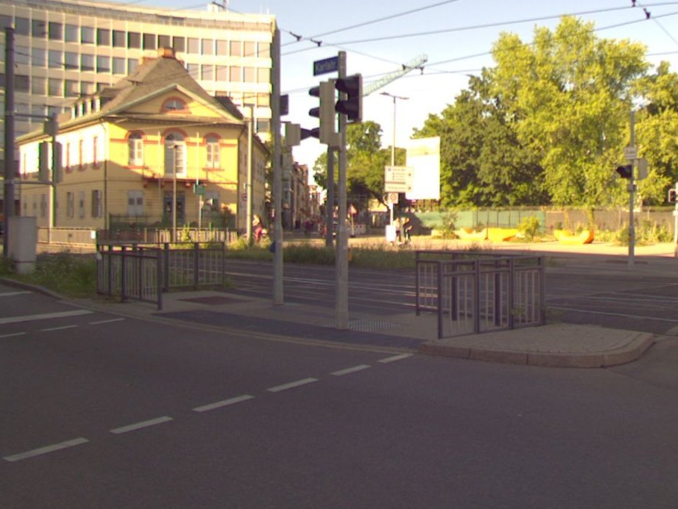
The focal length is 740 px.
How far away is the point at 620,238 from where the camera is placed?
1885 inches

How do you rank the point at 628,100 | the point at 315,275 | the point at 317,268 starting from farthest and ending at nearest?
1. the point at 628,100
2. the point at 317,268
3. the point at 315,275

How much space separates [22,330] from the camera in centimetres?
974

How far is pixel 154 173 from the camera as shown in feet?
191

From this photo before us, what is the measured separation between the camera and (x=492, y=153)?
7482cm

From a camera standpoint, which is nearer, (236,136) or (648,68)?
(236,136)

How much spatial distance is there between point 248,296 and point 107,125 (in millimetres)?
47727

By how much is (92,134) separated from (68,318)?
52355 mm

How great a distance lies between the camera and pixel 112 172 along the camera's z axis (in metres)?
57.4

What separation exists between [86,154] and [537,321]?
56.9 metres

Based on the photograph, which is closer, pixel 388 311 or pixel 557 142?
pixel 388 311

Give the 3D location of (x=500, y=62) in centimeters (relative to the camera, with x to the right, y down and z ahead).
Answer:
(1552, -1797, 6964)

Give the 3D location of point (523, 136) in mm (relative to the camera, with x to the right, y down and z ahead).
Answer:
(18478, -11441, 72284)

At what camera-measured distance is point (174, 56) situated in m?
64.1

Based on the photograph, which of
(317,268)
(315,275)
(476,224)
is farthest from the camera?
(476,224)

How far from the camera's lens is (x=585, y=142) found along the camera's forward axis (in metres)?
70.9

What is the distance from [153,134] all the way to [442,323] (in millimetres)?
51824

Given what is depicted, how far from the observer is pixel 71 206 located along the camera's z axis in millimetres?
63904

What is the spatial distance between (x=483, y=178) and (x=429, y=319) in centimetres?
6728

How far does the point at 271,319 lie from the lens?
10039 mm

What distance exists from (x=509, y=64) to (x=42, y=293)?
64.4 m

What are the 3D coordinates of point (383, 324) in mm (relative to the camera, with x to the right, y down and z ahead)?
(583, 864, 9614)

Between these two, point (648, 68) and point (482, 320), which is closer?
point (482, 320)
